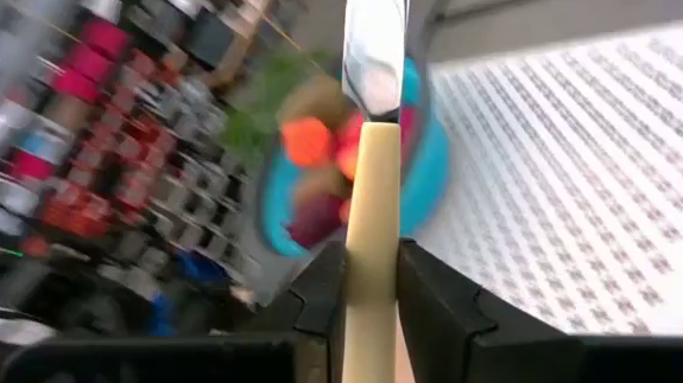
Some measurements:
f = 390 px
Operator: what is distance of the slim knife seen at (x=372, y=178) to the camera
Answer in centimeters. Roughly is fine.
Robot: 10
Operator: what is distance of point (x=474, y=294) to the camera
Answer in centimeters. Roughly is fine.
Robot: 7
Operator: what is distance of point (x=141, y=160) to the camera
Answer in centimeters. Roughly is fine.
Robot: 201
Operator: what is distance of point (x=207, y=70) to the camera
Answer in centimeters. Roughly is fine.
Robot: 208
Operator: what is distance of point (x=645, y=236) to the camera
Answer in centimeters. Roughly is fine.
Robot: 19
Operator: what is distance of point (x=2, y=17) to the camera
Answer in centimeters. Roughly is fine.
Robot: 189
